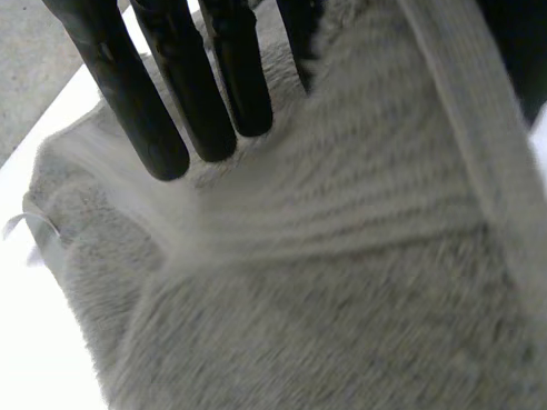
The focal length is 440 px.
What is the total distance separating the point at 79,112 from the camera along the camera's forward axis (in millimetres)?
507

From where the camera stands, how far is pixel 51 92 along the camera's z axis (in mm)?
576

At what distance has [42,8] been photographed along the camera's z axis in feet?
1.801

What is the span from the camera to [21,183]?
48.7 centimetres

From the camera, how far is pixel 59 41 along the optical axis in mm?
569

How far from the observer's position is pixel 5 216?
463 millimetres
